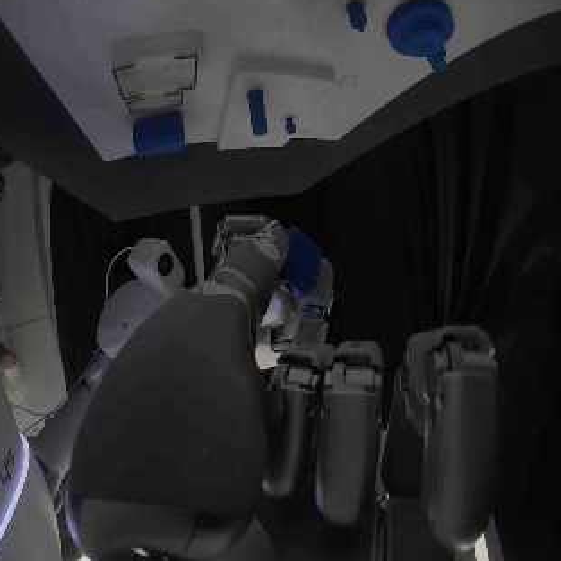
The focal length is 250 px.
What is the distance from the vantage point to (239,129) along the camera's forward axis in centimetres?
28.8

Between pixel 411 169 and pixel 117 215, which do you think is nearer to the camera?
pixel 117 215

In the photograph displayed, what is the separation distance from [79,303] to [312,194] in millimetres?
1313

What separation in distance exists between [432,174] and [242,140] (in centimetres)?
96.1

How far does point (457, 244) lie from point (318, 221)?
0.624m

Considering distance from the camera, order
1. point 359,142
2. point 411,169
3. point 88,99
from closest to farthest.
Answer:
1. point 88,99
2. point 359,142
3. point 411,169

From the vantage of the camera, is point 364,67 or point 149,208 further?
point 149,208

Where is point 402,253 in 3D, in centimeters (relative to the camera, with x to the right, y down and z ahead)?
(58.4, -11.5, 109.3)

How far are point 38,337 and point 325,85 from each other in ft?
4.823

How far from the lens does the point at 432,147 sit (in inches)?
34.81

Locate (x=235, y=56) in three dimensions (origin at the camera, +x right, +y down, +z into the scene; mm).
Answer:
(-34, -162, 184)

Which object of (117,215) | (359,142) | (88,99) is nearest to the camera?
(88,99)

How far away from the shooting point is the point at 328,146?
1.400 ft

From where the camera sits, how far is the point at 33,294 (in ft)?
2.664

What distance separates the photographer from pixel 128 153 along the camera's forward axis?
26.8 cm

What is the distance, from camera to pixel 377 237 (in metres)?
1.108

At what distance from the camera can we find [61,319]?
951 mm

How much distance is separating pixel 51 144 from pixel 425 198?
1.233 m

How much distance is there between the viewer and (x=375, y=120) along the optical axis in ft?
1.124

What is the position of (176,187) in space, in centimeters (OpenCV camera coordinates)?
(-21.2, -16.2, 46.5)

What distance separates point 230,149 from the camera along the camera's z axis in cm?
37.2

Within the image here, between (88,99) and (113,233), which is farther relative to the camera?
(113,233)

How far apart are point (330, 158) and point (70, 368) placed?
149.6cm
